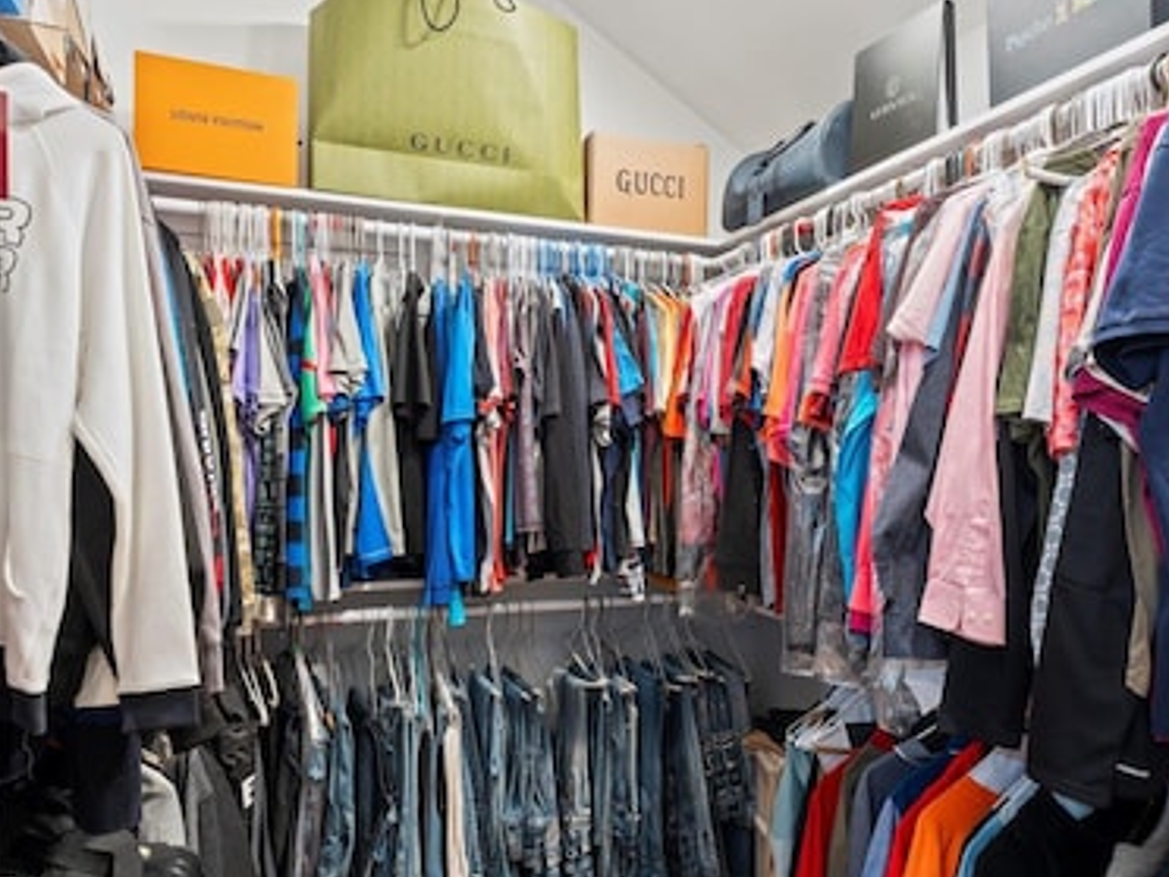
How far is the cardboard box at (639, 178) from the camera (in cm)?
255.3
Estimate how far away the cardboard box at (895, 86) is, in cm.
189.9
